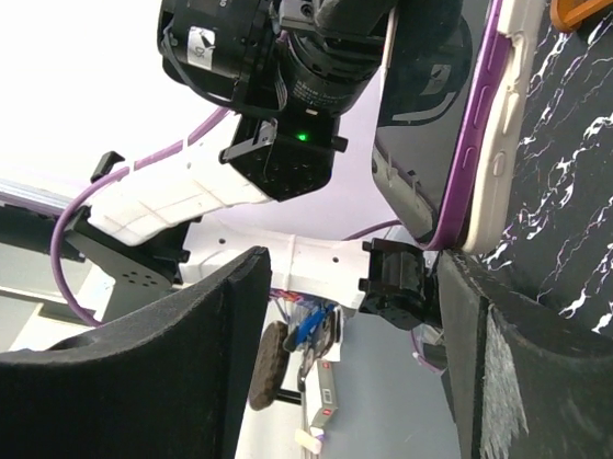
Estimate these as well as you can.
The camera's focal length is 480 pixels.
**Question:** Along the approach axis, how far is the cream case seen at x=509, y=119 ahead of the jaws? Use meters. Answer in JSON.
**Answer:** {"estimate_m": 0.011}

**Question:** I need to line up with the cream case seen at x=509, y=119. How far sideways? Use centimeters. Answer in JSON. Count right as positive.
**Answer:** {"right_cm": 4.2}

